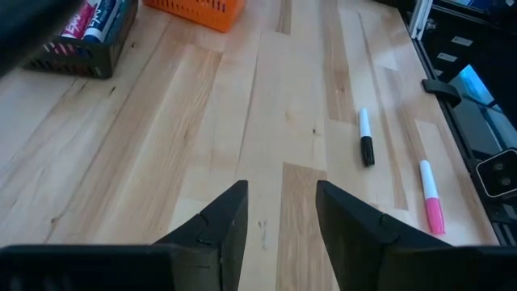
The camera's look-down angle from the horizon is 53 deg.
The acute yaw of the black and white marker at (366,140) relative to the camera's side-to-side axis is 81 deg.
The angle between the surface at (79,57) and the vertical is 10 deg.
